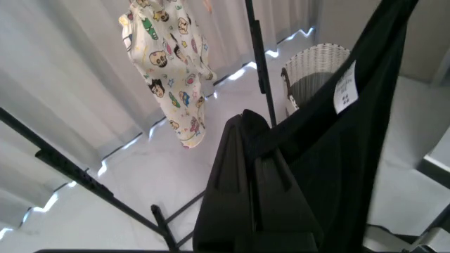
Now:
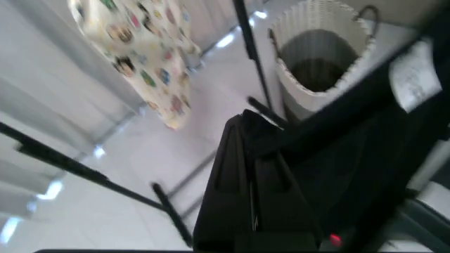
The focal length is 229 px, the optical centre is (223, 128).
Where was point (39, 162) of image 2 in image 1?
[44, 173]
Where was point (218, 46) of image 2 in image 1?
[230, 78]
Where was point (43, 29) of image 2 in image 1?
[75, 49]
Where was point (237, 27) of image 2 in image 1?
[249, 63]
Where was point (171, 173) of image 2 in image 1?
[172, 197]
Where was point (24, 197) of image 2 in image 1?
[22, 208]
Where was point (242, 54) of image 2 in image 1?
[254, 87]
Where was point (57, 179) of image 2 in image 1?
[57, 192]
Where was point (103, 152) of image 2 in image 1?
[107, 170]
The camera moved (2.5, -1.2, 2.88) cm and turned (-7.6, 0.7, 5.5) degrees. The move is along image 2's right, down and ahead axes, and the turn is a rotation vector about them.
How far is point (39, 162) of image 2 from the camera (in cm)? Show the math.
In image 1: (44, 173)
Lens distortion: small
With the camera's turn undone = (44, 173) rotated by (7.6, -0.7, -5.5) degrees = (47, 159)
Parallax in x = 47 - 39 = 8 px, too small to triangulate
Depth by eye ≈ 127.7 cm
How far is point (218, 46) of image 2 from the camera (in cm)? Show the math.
In image 1: (230, 78)
Lens distortion: small
With the camera's turn undone = (230, 78) rotated by (7.6, -0.7, -5.5) degrees = (221, 45)
Parallax in x = 221 - 218 = 3 px, too small to triangulate
Depth by eye ≈ 162.7 cm
